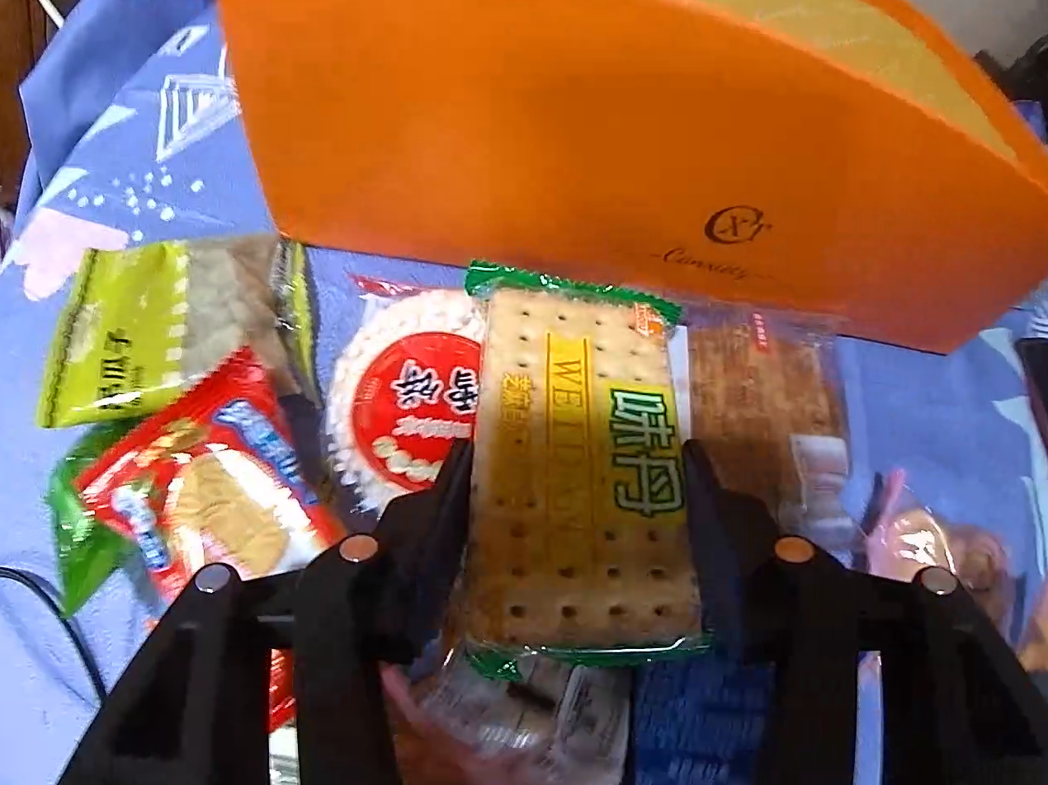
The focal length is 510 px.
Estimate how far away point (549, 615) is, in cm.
8.5
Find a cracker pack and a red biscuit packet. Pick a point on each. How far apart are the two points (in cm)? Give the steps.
Cracker pack: at (580, 561), depth ≈ 9.3 cm
Red biscuit packet: at (204, 482), depth ≈ 9.0 cm
Gap across the image ≈ 8.7 cm
Depth gap = 9.3 - 9.0 = 0.3 cm
Total distance = √(gap across the image² + depth gap²) = √(8.7² + 0.3²) = 8.7 cm
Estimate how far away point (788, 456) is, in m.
0.145
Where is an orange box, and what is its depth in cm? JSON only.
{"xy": [539, 65], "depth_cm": 10.8}
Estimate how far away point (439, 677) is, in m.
0.090
